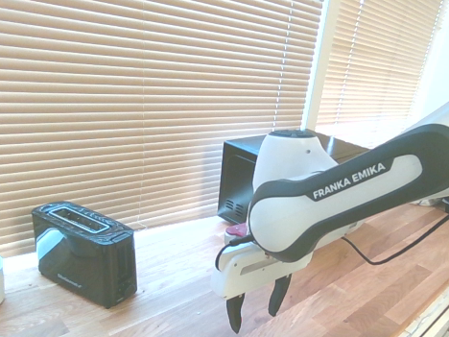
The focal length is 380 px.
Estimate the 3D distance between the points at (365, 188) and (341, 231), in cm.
11.9
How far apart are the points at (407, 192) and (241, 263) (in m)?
0.290
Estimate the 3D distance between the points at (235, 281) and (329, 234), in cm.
18.8
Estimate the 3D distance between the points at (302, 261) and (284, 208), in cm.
27.7
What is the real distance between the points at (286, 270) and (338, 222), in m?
0.280
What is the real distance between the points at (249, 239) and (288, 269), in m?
0.116
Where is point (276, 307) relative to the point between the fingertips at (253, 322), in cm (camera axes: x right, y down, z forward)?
4.1, -2.3, 1.1
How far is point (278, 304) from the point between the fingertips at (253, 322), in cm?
5.4
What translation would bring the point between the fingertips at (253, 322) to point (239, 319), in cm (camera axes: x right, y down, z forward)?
-2.0, -2.0, -5.5
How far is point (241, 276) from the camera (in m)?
0.579
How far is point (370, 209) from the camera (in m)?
0.376
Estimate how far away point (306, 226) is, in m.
0.414
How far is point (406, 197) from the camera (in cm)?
35.7
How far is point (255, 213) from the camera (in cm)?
44.4
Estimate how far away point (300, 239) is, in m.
0.421
